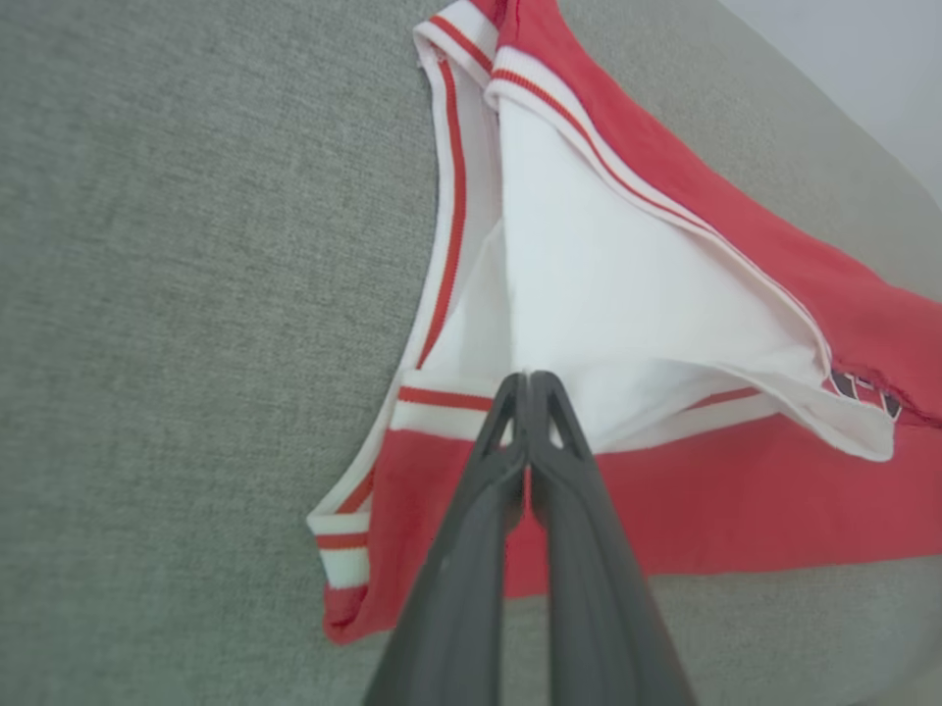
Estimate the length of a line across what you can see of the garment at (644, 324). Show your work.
Real size ≈ 19.0 cm
Opposite edges: (610, 77), (679, 572)
Apparent size = √((679 - 610)² + (572 - 77)²) = 500 px
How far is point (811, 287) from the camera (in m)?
0.227
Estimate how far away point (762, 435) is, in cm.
19.6
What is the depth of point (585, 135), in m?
0.167
